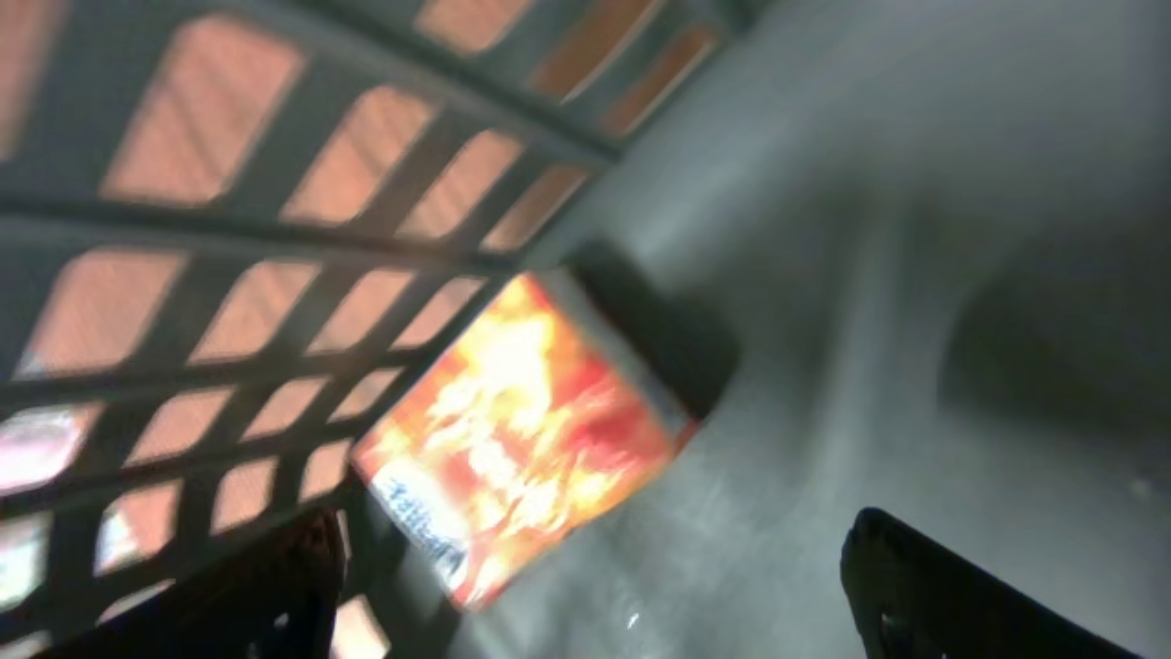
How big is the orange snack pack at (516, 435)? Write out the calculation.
Physical size ≈ 7.2 cm
Opposite edges: (404, 532), (625, 342)
Size in the image = √((625 - 404)² + (532 - 342)²) = 291 px
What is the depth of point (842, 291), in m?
0.128
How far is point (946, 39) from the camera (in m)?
0.116
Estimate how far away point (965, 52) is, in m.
0.115
